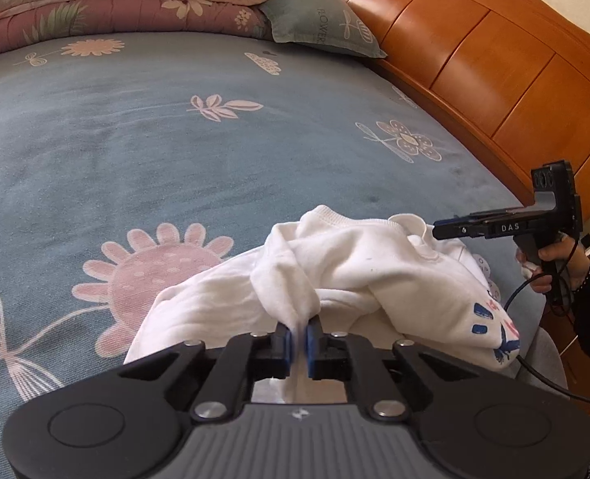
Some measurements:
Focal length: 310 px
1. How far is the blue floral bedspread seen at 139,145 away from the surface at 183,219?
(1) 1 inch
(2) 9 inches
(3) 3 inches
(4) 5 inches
(4)
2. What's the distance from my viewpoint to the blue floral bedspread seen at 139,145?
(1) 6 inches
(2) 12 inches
(2)
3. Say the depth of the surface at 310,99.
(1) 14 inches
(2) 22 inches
(2)
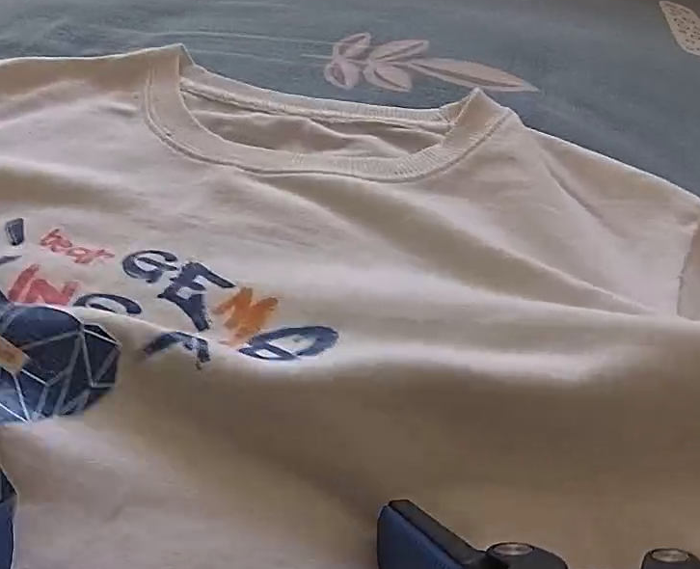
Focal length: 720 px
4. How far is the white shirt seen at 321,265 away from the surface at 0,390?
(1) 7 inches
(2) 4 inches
(2)
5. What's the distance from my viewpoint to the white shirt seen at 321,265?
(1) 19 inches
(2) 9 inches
(2)
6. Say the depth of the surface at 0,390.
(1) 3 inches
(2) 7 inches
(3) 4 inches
(2)
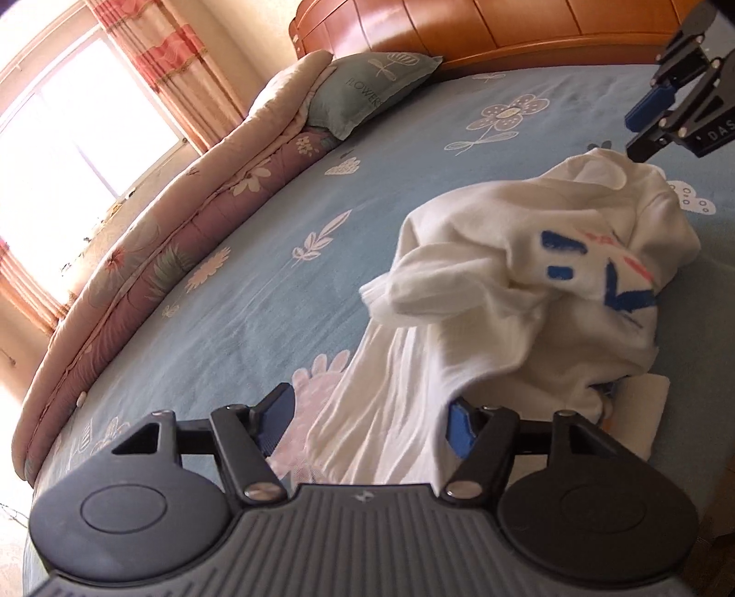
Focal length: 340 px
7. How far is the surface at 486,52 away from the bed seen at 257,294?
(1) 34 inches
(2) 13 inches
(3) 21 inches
(1)
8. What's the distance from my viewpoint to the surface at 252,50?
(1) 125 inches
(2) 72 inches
(2)
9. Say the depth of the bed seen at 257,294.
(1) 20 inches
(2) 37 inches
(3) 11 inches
(1)
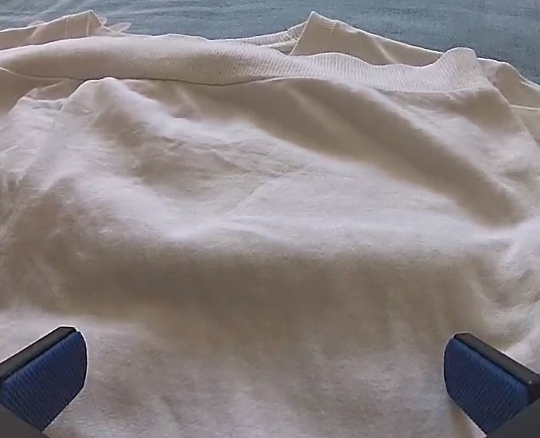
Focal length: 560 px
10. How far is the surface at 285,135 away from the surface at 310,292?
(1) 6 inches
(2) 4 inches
(2)
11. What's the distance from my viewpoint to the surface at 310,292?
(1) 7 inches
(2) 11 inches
(1)
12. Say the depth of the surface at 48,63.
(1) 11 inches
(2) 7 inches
(1)
